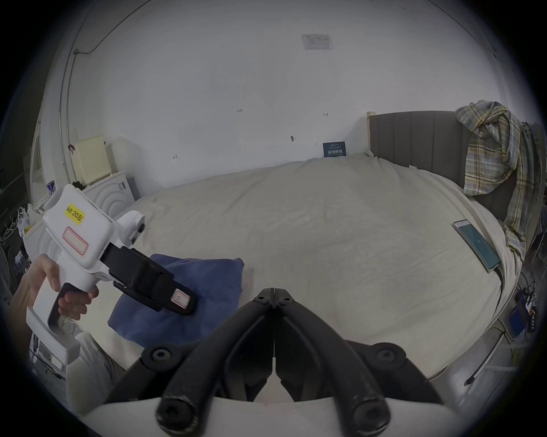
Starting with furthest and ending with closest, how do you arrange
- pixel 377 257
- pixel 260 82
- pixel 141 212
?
pixel 260 82, pixel 141 212, pixel 377 257

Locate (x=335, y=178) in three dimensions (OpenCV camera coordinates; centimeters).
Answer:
(24.8, -16.0, 60.4)

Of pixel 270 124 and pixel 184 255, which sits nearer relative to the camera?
pixel 184 255

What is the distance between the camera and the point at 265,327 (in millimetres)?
76

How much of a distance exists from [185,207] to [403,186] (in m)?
0.829

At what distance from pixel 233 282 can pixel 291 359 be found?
0.179m

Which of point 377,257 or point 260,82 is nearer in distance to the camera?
point 377,257

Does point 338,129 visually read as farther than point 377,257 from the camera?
Yes

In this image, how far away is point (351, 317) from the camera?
0.168m

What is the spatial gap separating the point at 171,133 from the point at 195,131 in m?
0.241

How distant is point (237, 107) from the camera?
3.212 ft

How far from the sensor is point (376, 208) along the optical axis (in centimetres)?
36.5

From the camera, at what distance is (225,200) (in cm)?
60.0

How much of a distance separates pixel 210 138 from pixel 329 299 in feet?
4.205

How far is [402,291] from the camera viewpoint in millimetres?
171

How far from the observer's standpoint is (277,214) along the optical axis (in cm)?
43.8

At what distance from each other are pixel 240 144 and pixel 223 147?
0.137m

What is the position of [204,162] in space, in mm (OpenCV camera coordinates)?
(-557, -455, 1180)

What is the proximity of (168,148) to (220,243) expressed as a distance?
1.269 metres

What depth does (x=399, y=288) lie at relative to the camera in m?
0.178

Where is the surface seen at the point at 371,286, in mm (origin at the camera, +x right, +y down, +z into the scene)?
(144, 100, 198)

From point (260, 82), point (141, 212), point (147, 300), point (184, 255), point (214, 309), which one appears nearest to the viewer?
point (147, 300)

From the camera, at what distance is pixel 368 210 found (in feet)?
1.198
